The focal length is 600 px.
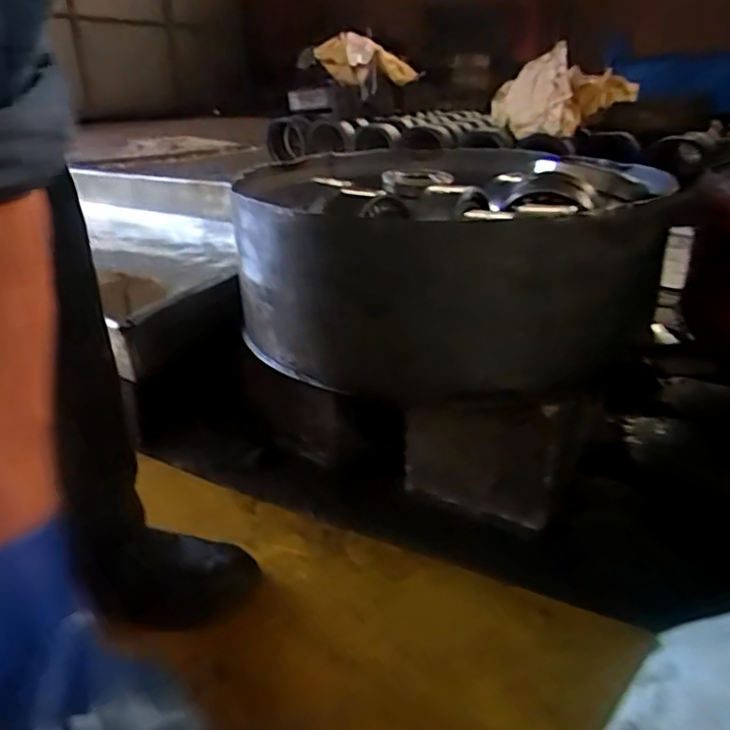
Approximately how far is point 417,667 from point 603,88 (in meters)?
2.646

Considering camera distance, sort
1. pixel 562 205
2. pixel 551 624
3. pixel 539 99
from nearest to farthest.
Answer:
1. pixel 551 624
2. pixel 562 205
3. pixel 539 99

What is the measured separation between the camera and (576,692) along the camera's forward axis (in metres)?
0.535

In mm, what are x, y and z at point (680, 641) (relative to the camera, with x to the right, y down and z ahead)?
(234, 205, 443)

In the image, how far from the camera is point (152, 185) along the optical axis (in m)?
1.794

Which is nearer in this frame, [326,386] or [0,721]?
[0,721]

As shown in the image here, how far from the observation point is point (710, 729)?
0.378 metres

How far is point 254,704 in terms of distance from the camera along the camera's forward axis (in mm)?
535

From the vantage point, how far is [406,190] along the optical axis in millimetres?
1018

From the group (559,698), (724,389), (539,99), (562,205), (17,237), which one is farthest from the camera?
(539,99)

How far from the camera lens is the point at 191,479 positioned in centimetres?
85.4

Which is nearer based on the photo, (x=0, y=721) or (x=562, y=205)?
(x=0, y=721)

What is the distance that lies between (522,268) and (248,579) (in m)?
0.429

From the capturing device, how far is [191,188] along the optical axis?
1747 millimetres

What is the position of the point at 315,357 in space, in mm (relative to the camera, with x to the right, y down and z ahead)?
(-54, -8, 656)

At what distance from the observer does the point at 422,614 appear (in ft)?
2.093

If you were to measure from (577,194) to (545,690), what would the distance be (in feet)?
1.777

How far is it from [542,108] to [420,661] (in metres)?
2.403

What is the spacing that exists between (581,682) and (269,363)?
0.478 meters

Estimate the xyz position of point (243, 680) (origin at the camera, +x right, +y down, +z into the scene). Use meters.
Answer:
(-0.112, 0.291, 0.549)

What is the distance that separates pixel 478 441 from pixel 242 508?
0.327 metres

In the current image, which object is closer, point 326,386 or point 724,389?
point 326,386

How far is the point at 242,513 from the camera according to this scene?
0.792 metres
